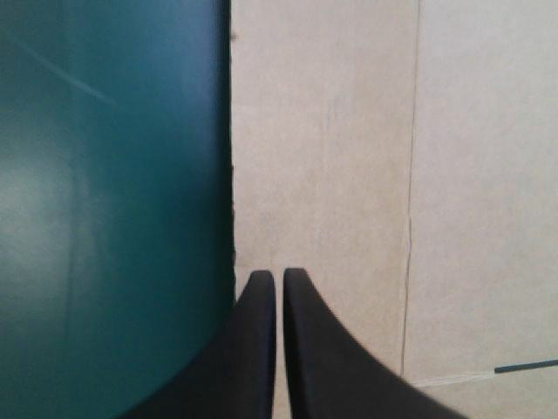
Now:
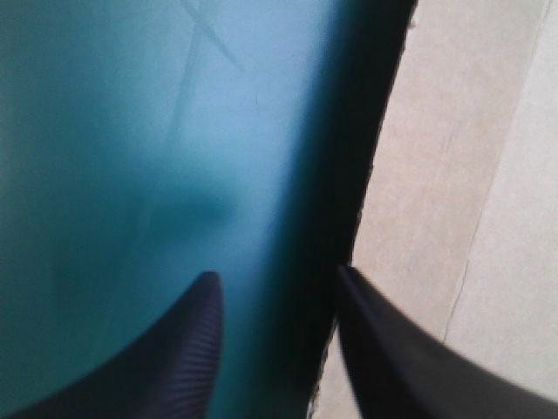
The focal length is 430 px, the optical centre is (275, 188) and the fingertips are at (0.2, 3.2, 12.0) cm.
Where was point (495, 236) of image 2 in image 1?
[436, 191]
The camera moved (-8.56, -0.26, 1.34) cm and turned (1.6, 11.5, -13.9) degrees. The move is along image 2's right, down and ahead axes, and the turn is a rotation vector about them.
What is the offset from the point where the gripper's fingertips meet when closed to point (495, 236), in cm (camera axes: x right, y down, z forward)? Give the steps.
Same point in image 1: (436, 191)
Lens distortion: small
Without the rotation = (436, 191) rotated by (-1.6, -11.5, 13.9) degrees = (338, 229)
Shift in x = 338 − 495 = -157 px
Pixels from centre = 338 − 275 = 63 px
Depth = (focal length × move right − pixels from centre × move ahead) ÷ shift = (430 × (-8.56) − 63 × 1.34) ÷ (-157) = (-3680.8 − 84.42) ÷ (-157) = -3765.22 ÷ (-157) = 24.0 cm
Right of the camera = (x − centre x) × depth ÷ focal length = (495 − 275) × 24.0 ÷ 430 = 12.3 cm
Down from the camera = (y − centre y) × depth ÷ focal length = (236 − 188) × 24.0 ÷ 430 = 2.7 cm
From the fingertips = (right, down, depth) − fingertips = (12.3, 2.7, 24.0) − (0.2, 3.2, 12.0) = (12.1, -0.5, 12.0) cm
Between the fingers? no
